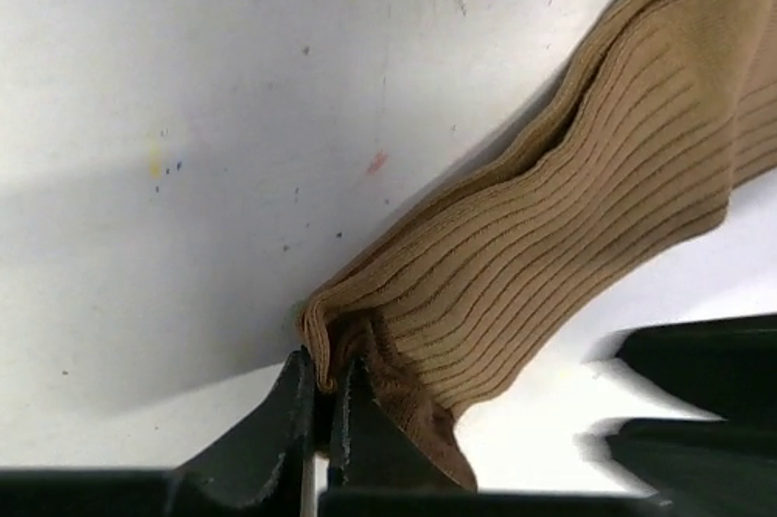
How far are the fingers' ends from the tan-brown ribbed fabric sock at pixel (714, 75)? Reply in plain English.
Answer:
Something like 121 mm.
